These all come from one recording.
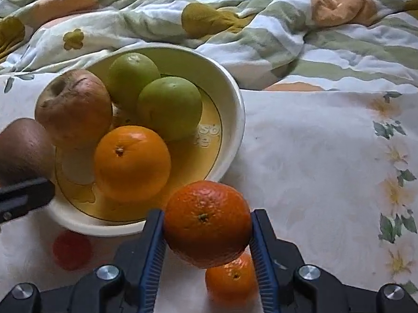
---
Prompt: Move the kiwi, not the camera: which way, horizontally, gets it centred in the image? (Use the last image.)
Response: right

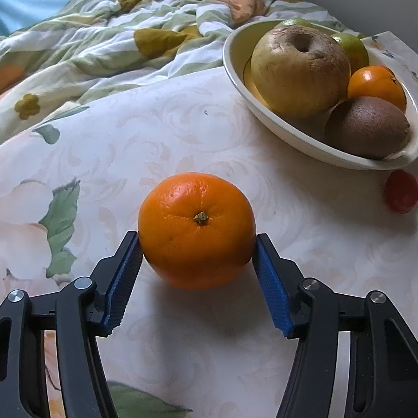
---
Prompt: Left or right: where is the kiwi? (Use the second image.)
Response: right

